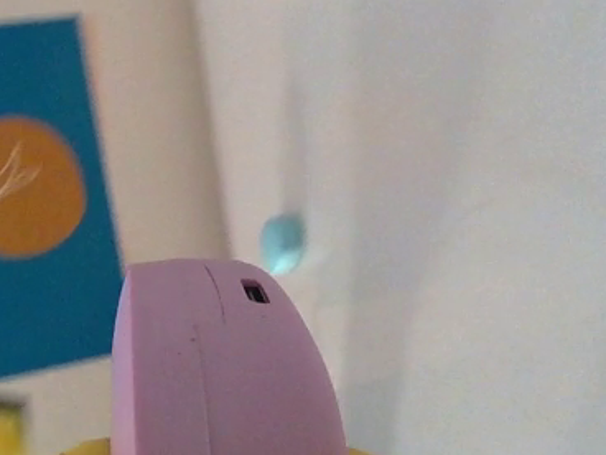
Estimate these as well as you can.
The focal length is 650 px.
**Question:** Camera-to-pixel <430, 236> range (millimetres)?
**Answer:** 386 millimeters

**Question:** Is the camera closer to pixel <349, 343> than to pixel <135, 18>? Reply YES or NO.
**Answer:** YES

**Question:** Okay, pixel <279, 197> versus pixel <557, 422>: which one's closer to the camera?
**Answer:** Pixel <557, 422>

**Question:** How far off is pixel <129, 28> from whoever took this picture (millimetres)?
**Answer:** 761 millimeters

